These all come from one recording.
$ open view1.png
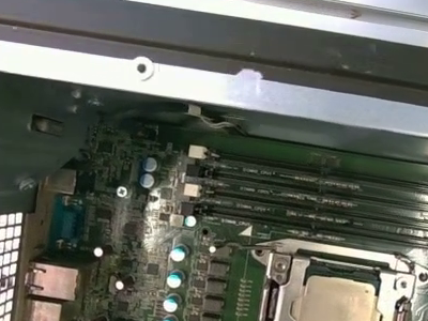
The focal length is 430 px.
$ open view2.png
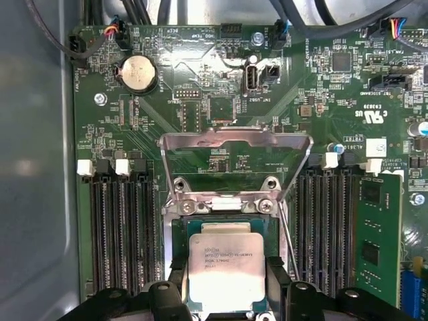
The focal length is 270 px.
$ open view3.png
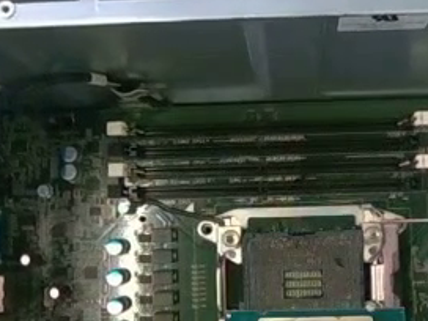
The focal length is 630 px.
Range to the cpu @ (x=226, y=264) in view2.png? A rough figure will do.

About 6 inches from the camera.

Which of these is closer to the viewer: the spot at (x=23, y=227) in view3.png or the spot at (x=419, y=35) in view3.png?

Going with the spot at (x=419, y=35) in view3.png.

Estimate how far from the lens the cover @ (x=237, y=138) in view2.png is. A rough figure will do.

Maybe 6 inches.

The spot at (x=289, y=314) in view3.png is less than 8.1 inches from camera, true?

yep

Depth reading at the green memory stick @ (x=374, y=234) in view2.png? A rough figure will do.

The green memory stick @ (x=374, y=234) in view2.png sits about 6 inches away.

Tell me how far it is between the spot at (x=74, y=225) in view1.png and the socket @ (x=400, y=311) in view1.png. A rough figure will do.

Somewhere around 7 inches.

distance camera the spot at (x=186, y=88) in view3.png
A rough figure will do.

About 12 inches.

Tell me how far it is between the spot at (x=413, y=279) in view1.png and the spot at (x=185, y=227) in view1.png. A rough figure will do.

Somewhere around 5 inches.

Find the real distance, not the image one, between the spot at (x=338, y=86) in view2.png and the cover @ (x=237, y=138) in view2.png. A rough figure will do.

approx 3 inches

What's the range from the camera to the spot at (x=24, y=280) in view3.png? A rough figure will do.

Estimated at 12 inches.

